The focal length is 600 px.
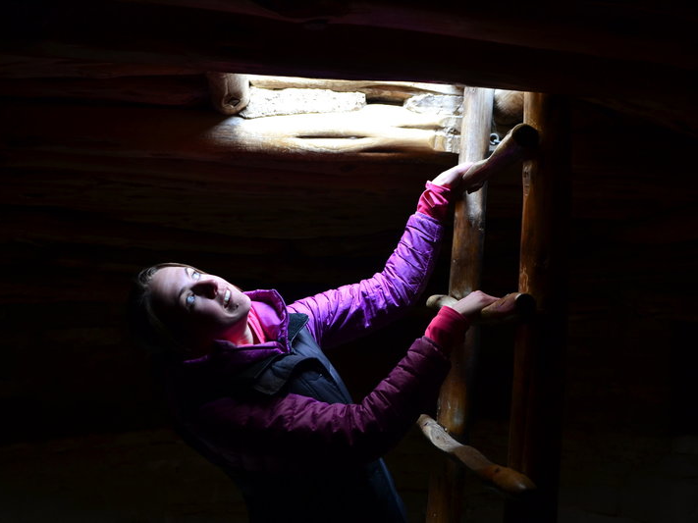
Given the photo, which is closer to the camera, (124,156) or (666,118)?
(666,118)

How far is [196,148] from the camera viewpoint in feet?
6.85

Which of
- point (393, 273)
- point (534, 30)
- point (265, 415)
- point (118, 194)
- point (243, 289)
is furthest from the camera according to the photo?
point (243, 289)

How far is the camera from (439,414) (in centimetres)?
200

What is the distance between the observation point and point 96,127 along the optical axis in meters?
2.03

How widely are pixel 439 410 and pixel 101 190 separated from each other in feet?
5.12

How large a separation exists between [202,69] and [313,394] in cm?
82

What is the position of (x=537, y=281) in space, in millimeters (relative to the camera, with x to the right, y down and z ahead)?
(507, 53, 1609)

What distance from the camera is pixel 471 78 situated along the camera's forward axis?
1.25 metres

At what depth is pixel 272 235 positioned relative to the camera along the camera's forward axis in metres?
2.94

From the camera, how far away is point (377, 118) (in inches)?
85.8

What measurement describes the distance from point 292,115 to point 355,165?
0.97ft

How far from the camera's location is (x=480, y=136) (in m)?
2.01

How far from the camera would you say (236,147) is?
6.88ft

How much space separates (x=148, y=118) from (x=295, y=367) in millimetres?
1087

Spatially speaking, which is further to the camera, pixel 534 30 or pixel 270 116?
pixel 270 116

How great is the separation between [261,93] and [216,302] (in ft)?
2.93

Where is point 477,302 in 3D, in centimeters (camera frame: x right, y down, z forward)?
(35, 11, 161)

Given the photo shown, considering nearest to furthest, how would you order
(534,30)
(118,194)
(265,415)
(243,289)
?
(534,30) < (265,415) < (118,194) < (243,289)

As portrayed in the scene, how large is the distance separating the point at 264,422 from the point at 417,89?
1.34 metres

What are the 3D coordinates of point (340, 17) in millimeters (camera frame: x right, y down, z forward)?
(-15, -410, 1007)

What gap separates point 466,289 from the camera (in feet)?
6.58

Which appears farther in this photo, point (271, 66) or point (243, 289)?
point (243, 289)
